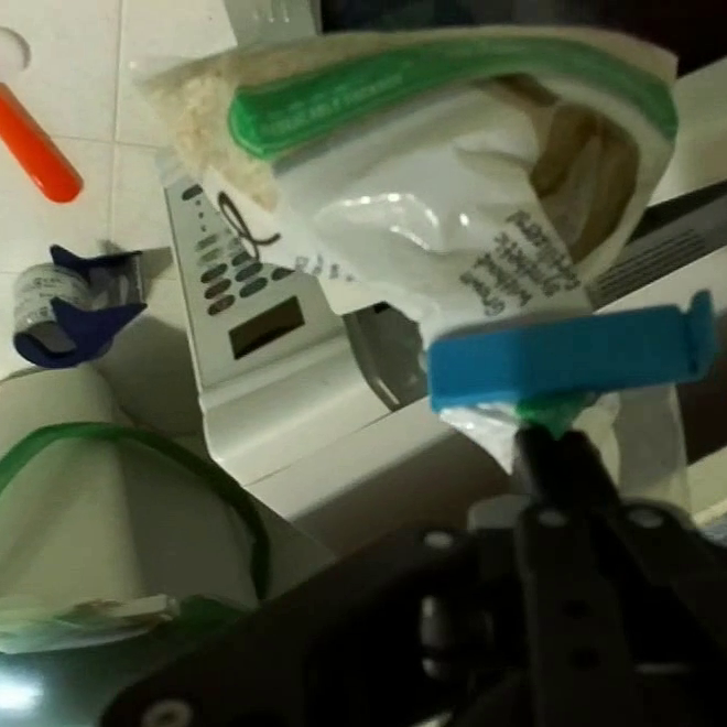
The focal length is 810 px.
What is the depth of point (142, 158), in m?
0.518
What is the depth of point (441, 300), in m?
0.156
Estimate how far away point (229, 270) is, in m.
0.411
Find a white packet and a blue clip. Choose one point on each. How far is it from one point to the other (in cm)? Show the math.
White packet: at (397, 227), depth ≈ 15.1 cm
Blue clip: at (562, 355), depth ≈ 15.3 cm
Gap in the image plane ≈ 3.9 cm
Depth gap = 15.3 − 15.1 = 0.2 cm
Straight-line distance = √(gap in the image plane² + depth gap²) = √(3.9² + 0.2²) = 3.9 cm
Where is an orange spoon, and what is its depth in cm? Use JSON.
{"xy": [7, 120], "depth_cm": 46.6}
